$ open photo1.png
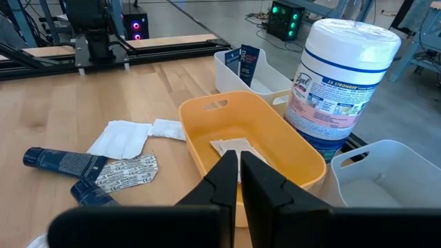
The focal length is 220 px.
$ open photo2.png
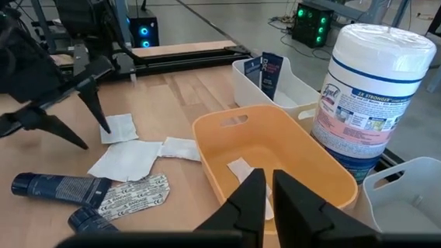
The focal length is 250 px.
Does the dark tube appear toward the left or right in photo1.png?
Left.
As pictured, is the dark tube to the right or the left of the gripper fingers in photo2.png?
Left.
